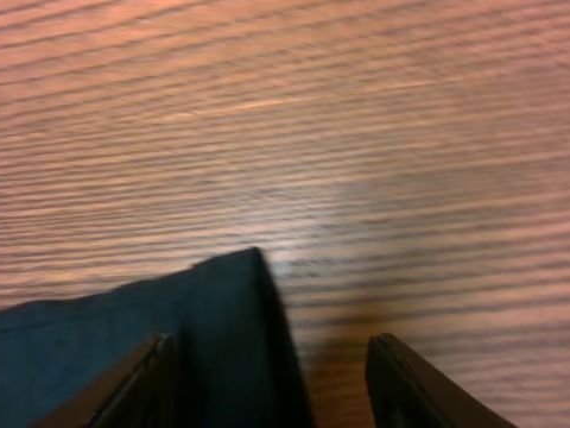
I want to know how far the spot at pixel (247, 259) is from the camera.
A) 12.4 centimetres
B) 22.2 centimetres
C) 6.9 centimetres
A)
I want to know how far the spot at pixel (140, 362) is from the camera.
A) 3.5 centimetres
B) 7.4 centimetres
B)
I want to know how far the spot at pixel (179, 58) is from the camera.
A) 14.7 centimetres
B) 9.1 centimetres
A)
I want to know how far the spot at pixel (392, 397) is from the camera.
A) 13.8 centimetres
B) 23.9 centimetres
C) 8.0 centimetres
C)
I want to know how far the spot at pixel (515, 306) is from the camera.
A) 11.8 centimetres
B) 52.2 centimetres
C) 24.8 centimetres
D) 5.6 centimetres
A)
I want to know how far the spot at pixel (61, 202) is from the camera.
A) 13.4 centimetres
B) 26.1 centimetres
A)
